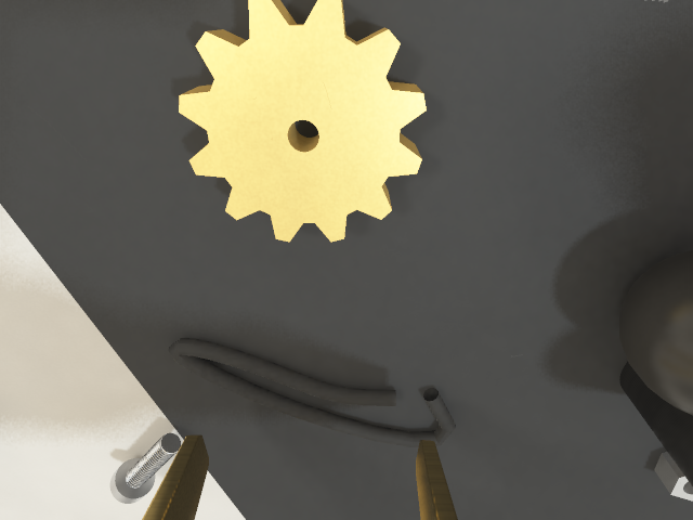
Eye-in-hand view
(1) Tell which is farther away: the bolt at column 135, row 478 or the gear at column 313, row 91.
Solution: the bolt
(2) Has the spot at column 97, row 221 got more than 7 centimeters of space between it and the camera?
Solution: yes
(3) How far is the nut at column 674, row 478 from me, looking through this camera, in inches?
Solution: 6.0 inches
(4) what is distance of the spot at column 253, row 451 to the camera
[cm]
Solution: 16.2 centimeters
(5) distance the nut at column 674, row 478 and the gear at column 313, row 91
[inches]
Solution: 7.4 inches
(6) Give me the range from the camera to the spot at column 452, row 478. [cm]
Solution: 16.9 centimeters
